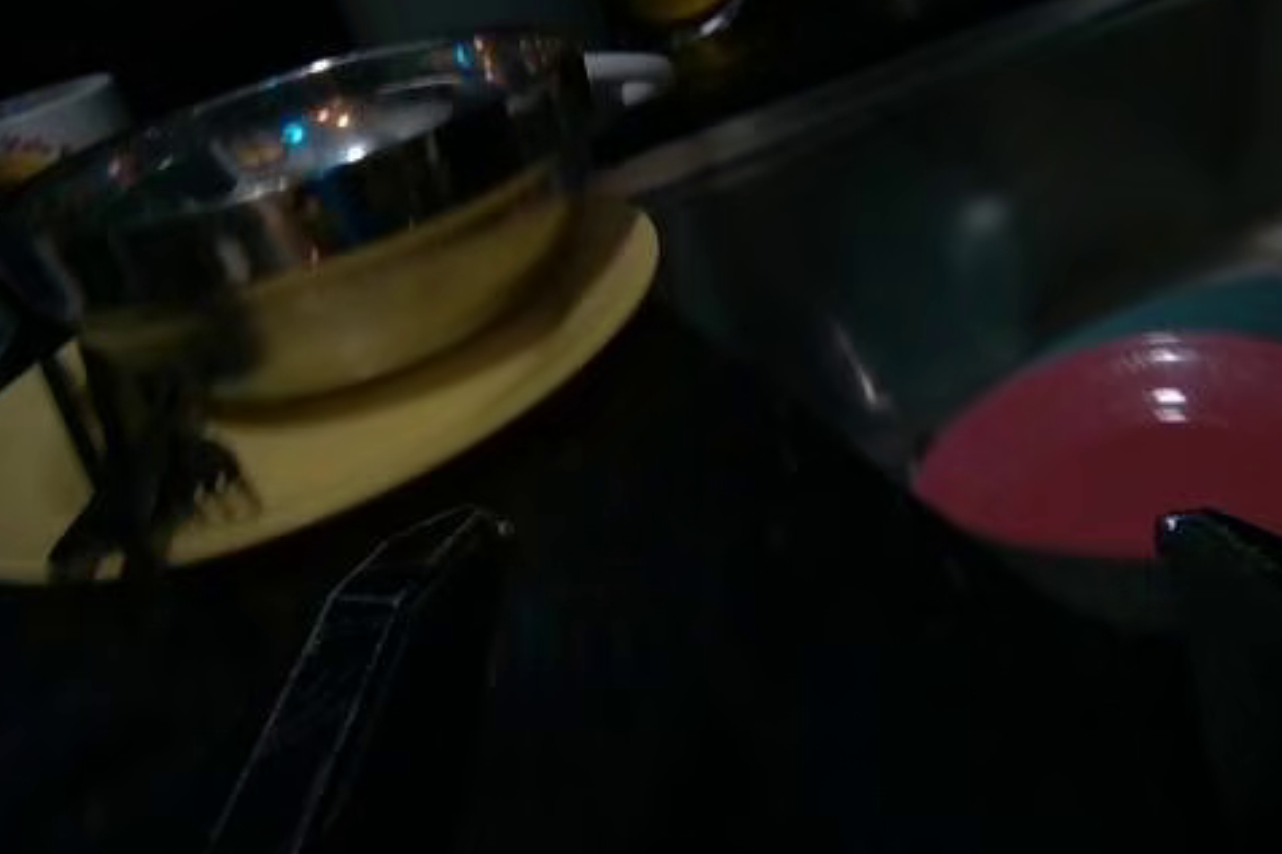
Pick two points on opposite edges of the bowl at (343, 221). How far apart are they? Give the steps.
True size ≈ 14.5 cm
Edges: (62, 320), (585, 136)
Size in the image = √((585 − 62)² + (320 − 136)²) = 554 px
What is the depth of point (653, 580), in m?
0.22
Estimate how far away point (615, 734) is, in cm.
18.4
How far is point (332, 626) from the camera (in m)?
0.08
